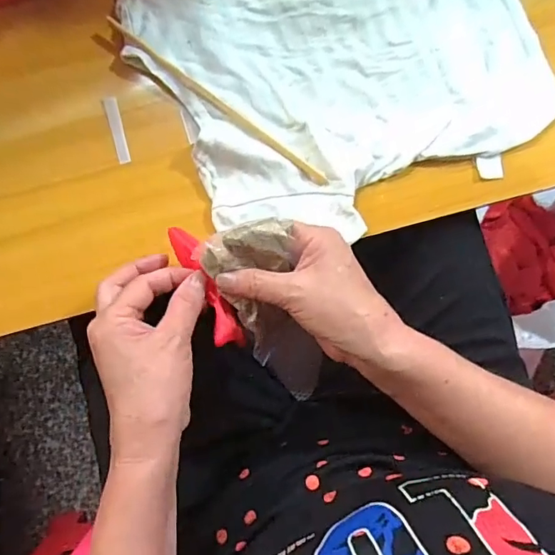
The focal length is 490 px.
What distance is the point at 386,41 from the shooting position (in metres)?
0.422

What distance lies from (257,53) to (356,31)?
8.8cm

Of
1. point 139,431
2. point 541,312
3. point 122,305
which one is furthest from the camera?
point 541,312

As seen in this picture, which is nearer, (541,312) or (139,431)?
(139,431)

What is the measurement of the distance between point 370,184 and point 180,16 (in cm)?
21.9

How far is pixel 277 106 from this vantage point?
1.343 feet

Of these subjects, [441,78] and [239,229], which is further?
[441,78]

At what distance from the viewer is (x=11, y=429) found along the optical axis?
87.3 centimetres

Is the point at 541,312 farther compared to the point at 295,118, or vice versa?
the point at 541,312

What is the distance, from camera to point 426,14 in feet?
1.396

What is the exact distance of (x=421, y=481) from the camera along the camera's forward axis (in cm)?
25.7

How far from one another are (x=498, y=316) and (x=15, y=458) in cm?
83.7

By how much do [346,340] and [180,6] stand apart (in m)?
0.325

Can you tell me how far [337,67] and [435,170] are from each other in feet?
0.401

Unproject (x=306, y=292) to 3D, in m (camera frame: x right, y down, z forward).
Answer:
(0.018, 0.009, 0.312)

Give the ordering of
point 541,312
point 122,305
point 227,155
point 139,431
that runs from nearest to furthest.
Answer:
point 139,431, point 122,305, point 227,155, point 541,312

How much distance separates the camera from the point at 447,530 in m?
0.220

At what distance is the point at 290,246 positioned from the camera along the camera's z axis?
0.328m

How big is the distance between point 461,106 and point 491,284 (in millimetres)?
159

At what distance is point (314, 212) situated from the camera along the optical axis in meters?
0.399

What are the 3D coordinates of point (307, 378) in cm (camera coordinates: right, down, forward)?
(3.2, 10.5, 50.8)

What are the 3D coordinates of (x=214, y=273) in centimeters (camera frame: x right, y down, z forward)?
(-4.3, -0.3, 33.4)

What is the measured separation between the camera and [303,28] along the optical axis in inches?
16.67
